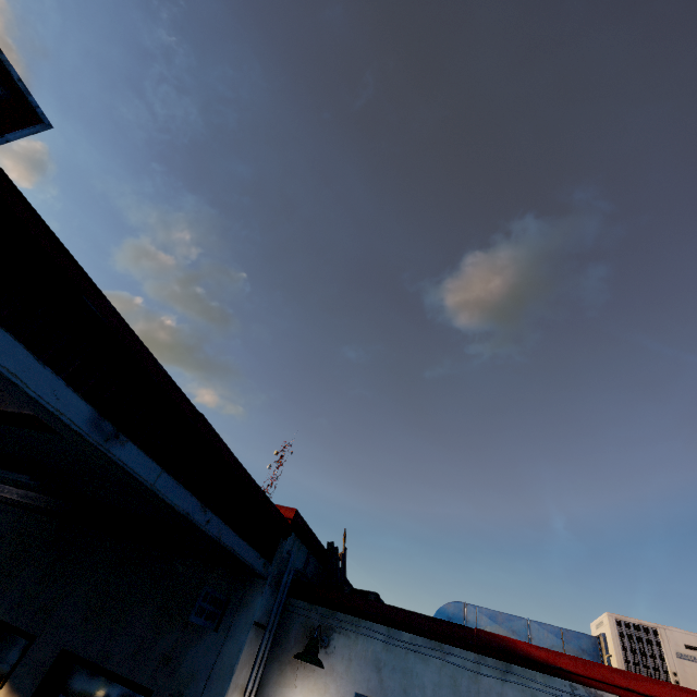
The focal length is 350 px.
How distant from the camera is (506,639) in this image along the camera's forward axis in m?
4.77

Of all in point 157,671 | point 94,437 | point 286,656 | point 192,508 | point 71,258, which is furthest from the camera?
point 286,656

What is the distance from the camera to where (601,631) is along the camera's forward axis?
5.68 metres

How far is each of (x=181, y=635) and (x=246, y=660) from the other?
1.00 m

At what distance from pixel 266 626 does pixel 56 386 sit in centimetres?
464

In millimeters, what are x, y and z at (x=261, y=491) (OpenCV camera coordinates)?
(-1189, 1966, 4785)

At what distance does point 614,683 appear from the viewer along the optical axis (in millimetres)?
4293

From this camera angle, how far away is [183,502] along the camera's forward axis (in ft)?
11.7

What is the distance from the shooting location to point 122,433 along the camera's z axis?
290 centimetres

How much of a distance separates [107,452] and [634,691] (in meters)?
6.49

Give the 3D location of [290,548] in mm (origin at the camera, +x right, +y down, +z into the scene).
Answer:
(-972, 3335, 5816)

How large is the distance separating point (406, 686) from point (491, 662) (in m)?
1.19

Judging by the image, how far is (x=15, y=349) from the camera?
7.22 ft

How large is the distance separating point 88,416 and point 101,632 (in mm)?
4724

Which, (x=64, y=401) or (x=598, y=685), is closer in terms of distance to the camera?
(x=64, y=401)

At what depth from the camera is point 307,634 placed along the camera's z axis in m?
5.34

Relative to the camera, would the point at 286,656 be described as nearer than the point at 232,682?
No

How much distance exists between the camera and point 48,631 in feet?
17.3

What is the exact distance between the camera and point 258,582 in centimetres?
518

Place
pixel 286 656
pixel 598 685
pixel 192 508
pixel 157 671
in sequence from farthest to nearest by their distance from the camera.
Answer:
pixel 286 656 → pixel 157 671 → pixel 598 685 → pixel 192 508

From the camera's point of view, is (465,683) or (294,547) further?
(294,547)

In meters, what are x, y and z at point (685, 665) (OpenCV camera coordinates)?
(4.79, 4.51, 4.95)

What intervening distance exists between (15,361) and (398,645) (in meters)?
5.79
